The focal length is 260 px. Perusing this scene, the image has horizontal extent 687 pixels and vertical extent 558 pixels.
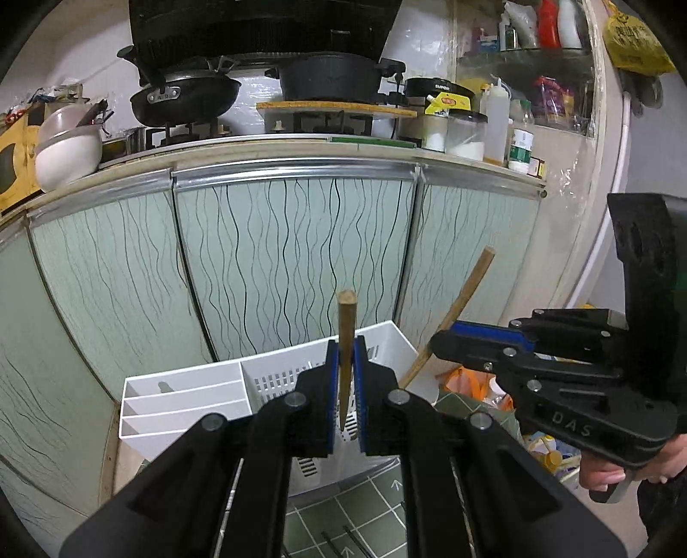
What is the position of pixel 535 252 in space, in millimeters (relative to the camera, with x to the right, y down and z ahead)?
(573, -95, 632)

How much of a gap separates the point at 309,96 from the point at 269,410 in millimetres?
692

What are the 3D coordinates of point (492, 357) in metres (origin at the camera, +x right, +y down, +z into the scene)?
(0.078, 0.038, 0.118)

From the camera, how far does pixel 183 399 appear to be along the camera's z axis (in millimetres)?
146

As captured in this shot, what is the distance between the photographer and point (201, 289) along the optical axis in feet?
1.56

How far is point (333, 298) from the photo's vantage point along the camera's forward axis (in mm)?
568

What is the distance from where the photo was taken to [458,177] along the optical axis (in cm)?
47.4

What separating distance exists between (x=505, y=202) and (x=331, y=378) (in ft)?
2.12

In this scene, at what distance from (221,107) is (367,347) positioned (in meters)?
0.70

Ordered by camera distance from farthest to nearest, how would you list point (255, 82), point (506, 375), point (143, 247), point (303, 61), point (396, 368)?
point (255, 82) > point (303, 61) > point (143, 247) > point (396, 368) > point (506, 375)

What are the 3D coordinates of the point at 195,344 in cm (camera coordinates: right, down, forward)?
(-34.4, 14.1, 53.8)

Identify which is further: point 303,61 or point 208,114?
point 208,114

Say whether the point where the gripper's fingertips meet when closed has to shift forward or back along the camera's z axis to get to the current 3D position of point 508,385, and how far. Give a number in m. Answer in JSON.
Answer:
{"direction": "back", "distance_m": 0.029}

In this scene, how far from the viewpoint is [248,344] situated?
0.58m

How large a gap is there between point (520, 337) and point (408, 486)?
0.12 m

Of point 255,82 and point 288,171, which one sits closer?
point 288,171

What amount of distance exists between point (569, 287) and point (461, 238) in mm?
390

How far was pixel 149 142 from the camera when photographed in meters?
0.52

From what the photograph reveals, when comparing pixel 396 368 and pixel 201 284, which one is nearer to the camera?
pixel 396 368

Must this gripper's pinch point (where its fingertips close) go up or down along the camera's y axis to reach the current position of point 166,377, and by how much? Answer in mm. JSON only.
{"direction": "down", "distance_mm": 36}

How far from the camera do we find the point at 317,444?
0.201ft

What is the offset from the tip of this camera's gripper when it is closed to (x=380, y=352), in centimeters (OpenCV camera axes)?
(3.6, 3.1, 11.9)

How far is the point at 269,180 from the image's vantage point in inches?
16.04

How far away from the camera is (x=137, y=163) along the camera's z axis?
317mm

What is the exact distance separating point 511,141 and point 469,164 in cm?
26.2

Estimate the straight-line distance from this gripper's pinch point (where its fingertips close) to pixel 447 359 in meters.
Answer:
0.06

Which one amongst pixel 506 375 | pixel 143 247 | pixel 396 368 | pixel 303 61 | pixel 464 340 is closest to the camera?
pixel 506 375
